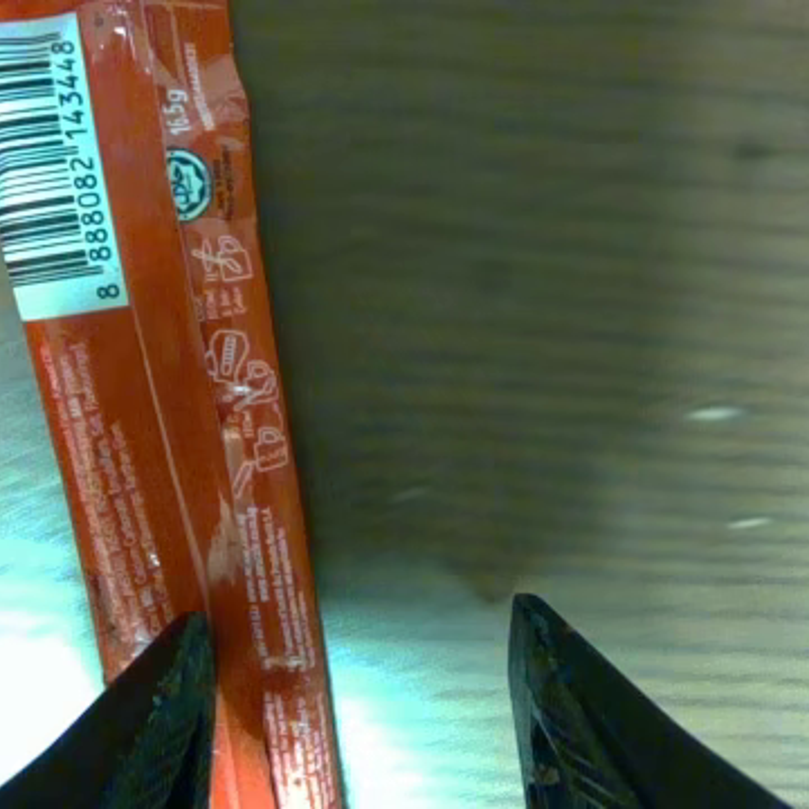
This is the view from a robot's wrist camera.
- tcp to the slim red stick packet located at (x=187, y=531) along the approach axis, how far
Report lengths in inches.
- Measured along the approach axis, the fingertips are short of the slim red stick packet located at (x=187, y=531) by 0.4 inches.
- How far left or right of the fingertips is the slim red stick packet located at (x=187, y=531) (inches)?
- The horizontal offset in the image from the tool tip to the slim red stick packet located at (x=187, y=531) is 0.8 inches to the left.
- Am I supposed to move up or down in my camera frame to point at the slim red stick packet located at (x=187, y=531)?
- Pointing the TCP at the slim red stick packet located at (x=187, y=531) means moving it in the image up.
